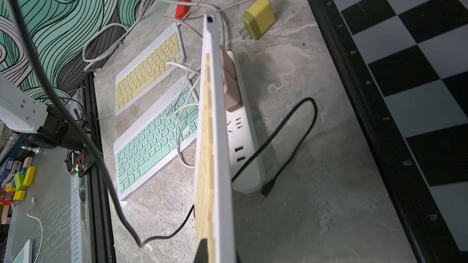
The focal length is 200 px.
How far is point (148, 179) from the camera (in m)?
0.38
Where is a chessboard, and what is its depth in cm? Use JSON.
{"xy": [401, 19], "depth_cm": 19.5}
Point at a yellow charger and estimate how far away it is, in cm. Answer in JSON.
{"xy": [257, 19], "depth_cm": 31.3}
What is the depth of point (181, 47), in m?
0.45
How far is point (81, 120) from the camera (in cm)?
58.9
